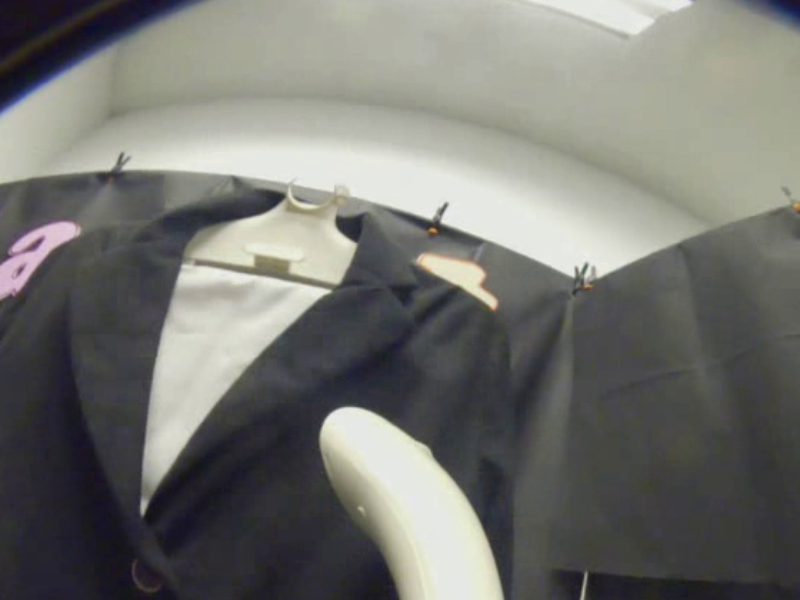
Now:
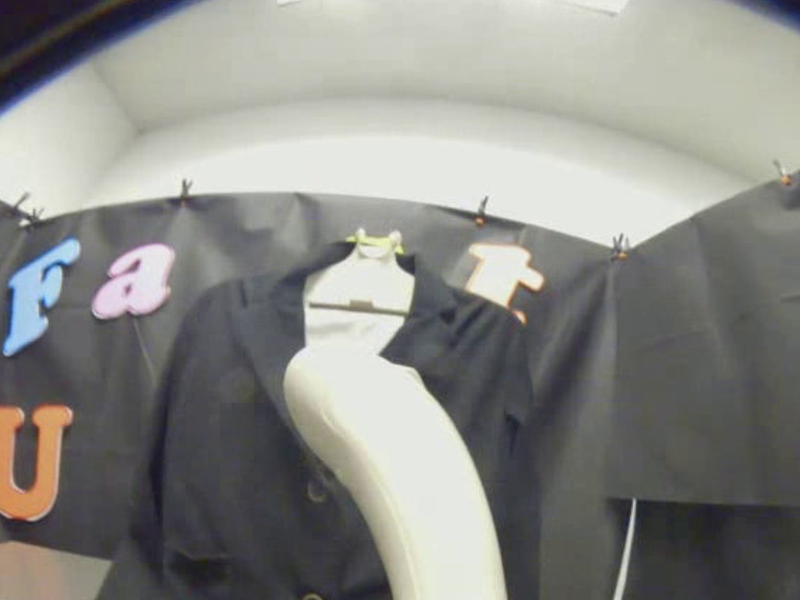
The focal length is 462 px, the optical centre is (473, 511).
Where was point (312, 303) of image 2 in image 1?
[197, 259]
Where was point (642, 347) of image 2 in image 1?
[605, 390]
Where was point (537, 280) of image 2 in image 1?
[492, 303]
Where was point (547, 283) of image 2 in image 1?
[501, 309]
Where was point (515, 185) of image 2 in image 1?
[477, 199]
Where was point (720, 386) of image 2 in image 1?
[713, 436]
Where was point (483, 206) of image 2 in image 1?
[440, 214]
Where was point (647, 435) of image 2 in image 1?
[609, 493]
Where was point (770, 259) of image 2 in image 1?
[781, 290]
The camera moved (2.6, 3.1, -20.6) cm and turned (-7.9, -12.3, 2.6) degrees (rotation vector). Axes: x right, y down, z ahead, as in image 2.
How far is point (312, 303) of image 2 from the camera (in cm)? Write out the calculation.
Match in image 1: (197, 259)
Lens distortion: too large to triangulate
Depth ≈ 45.9 cm
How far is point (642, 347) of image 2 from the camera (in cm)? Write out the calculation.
Match in image 1: (605, 390)
Lens distortion: too large to triangulate
Depth ≈ 91.3 cm
